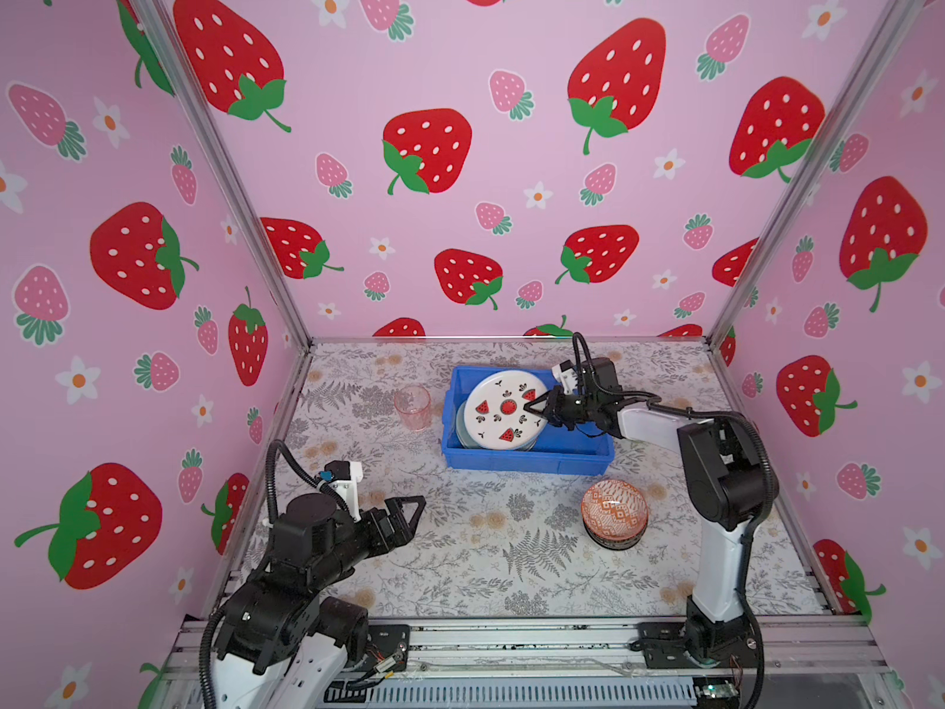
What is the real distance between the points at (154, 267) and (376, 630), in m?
0.729
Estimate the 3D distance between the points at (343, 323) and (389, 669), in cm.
86.6
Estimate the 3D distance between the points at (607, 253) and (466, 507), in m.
0.698
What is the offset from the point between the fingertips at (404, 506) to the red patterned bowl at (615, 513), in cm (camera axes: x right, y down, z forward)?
38.4, 5.2, 13.0
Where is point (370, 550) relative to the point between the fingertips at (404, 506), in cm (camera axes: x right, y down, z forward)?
-2.9, 3.3, -10.0
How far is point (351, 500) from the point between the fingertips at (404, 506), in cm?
10.9
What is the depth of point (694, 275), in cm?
112.0
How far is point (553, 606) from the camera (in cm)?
80.2
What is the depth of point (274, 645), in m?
0.450
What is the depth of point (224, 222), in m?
0.913
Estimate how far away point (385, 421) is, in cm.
106.8
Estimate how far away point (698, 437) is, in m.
0.561
